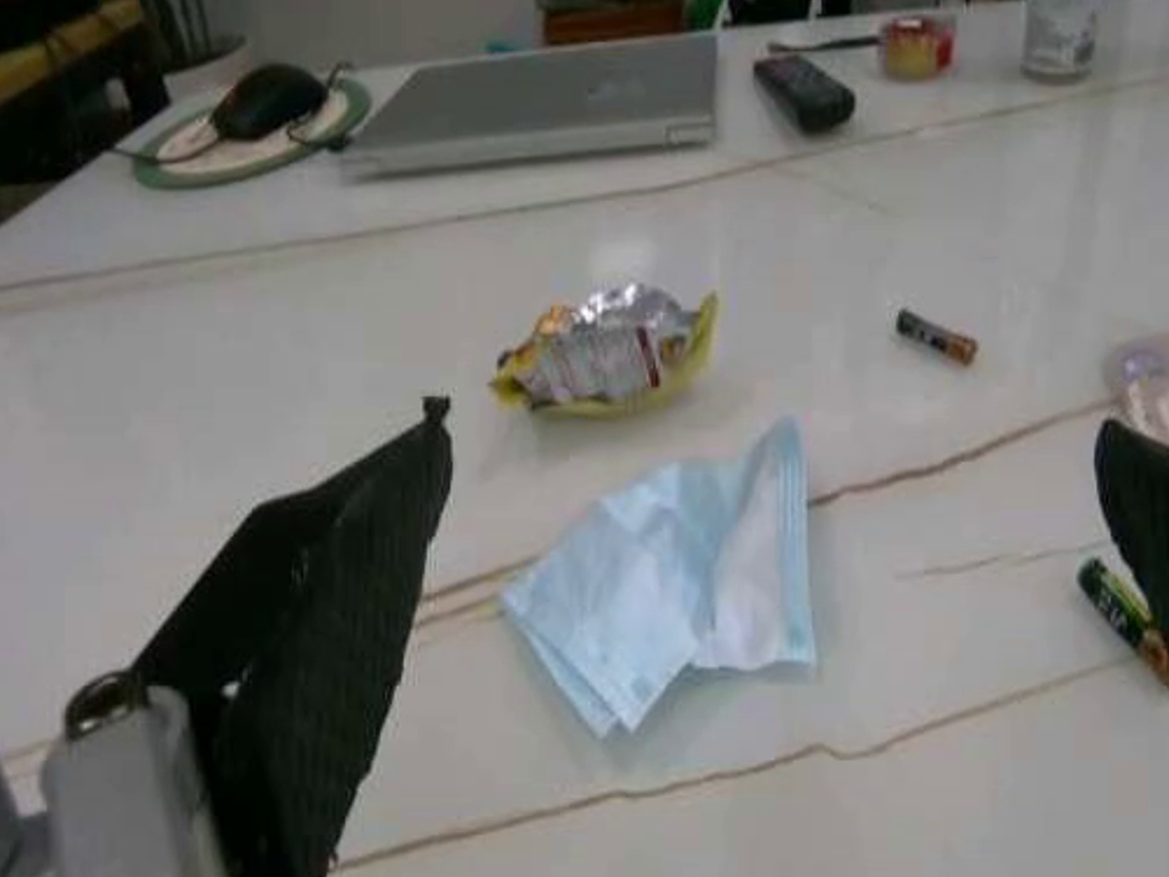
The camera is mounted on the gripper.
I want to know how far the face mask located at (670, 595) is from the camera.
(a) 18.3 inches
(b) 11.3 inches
(b)
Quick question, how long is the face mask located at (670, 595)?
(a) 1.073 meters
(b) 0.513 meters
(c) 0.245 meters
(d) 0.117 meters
(d)
